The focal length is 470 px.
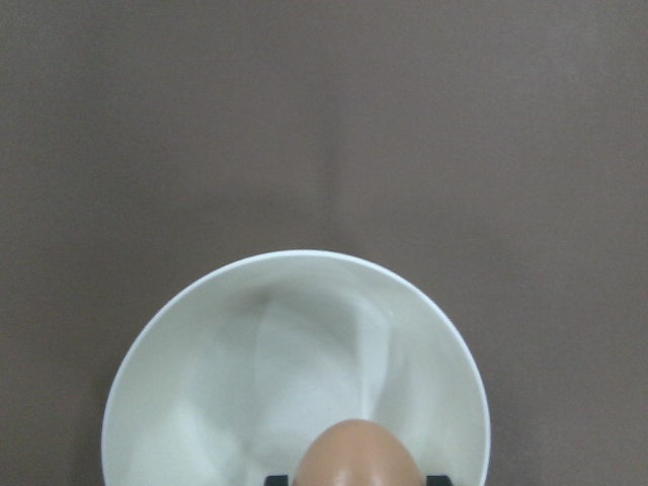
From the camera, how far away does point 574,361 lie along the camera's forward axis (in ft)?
0.65

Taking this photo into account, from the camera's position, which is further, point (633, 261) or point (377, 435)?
point (633, 261)

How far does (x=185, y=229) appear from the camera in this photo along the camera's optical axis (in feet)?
0.62

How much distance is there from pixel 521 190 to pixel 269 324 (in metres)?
0.12

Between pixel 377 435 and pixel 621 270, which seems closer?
pixel 377 435

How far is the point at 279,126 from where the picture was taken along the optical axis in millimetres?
193

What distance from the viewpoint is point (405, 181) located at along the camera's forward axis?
0.20 meters

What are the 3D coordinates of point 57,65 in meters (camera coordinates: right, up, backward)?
(-0.107, 0.073, -0.188)

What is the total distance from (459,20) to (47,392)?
0.23m

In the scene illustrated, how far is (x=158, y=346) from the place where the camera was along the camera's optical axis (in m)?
0.15

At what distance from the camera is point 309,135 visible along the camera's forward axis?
0.636 ft

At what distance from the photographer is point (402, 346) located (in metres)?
0.18

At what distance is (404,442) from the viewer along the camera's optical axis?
0.611 feet

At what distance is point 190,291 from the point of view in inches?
5.62

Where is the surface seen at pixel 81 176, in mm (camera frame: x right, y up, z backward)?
(-97, 28, -188)

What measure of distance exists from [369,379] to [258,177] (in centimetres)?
9.3

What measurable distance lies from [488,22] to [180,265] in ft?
0.54

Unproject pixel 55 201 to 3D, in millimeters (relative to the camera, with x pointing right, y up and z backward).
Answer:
(-107, 17, -187)

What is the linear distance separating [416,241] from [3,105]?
175 millimetres

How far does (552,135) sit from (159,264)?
0.17 m

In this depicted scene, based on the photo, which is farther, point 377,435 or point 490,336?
point 490,336
